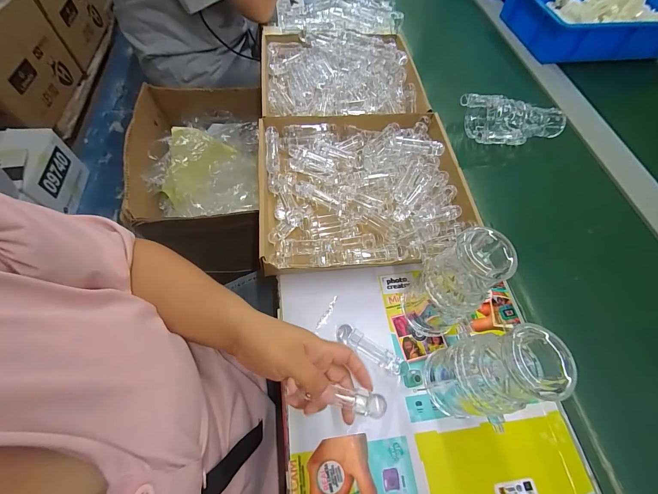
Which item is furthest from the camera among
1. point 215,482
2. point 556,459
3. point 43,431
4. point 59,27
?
point 59,27

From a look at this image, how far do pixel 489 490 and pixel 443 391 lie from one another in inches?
4.01

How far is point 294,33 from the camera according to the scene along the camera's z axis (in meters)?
0.651

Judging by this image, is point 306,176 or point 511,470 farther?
point 306,176

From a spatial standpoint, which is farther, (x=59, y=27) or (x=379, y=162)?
(x=59, y=27)

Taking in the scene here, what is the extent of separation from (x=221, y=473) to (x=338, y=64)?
672 millimetres

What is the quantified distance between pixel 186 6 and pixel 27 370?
80.9 centimetres

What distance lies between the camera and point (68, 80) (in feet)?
4.989

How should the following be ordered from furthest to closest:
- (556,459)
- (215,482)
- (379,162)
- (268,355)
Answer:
1. (379,162)
2. (556,459)
3. (215,482)
4. (268,355)

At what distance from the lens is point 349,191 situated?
1.554 ft

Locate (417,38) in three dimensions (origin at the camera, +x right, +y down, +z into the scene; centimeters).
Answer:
(35.7, -83.6, 120.8)

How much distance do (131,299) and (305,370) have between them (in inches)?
6.74

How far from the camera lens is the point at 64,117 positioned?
145.5cm

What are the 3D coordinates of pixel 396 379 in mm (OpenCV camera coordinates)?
(85, 165, 375)

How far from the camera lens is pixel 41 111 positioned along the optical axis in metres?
1.369

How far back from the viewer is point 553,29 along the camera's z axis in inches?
28.46

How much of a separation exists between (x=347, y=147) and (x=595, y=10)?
0.829 metres

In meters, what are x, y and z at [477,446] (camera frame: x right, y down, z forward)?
(0.169, 0.228, 0.344)

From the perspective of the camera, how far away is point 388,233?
45.9 cm

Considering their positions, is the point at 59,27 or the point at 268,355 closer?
the point at 268,355

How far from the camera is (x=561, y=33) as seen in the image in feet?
2.341

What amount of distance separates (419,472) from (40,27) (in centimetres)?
216.6

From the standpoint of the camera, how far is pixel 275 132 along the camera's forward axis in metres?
0.524
